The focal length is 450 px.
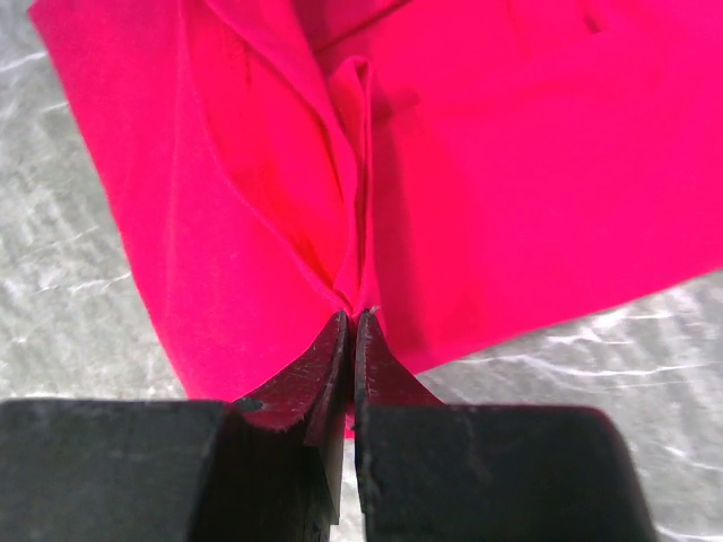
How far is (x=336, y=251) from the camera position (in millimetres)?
176

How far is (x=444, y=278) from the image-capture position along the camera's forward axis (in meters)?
0.198

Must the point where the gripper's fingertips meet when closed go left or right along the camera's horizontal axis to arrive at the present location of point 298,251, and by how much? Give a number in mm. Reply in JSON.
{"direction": "left", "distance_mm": 24}

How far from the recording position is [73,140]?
0.827 ft

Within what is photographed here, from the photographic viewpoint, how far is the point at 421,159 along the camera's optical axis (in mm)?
196

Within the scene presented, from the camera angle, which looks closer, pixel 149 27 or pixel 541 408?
pixel 541 408

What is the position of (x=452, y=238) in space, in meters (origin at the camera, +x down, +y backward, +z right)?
(-0.013, -0.196, 0.036)

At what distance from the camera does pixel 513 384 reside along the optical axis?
8.13 inches

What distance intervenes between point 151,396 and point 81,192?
12.5cm

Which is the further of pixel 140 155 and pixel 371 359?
pixel 140 155

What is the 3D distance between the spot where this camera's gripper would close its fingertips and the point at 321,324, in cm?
5.5

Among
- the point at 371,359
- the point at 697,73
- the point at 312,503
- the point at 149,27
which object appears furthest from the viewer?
the point at 149,27

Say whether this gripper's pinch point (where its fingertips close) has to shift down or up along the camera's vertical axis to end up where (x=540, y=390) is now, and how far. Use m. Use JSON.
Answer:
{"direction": "down", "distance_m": 0.038}

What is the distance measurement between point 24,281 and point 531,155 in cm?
30.0

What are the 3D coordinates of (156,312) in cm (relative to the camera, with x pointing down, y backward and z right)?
(2.2, -22.6, -10.9)

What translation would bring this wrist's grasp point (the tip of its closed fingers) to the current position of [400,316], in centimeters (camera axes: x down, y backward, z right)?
(0.3, -5.2, 1.9)

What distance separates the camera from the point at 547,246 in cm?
18.9

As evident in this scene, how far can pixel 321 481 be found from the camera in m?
0.063

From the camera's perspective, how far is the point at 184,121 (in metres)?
0.204

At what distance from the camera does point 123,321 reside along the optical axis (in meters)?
0.256

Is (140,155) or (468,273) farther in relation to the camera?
(140,155)

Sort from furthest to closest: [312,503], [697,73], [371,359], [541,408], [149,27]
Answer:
[149,27], [697,73], [371,359], [312,503], [541,408]

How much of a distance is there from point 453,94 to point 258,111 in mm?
85

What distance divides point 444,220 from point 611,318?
8.5 cm

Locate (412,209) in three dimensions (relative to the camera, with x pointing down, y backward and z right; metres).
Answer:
(-0.026, -0.197, 0.019)

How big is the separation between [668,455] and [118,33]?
12.81 inches

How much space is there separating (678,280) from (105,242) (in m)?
0.289
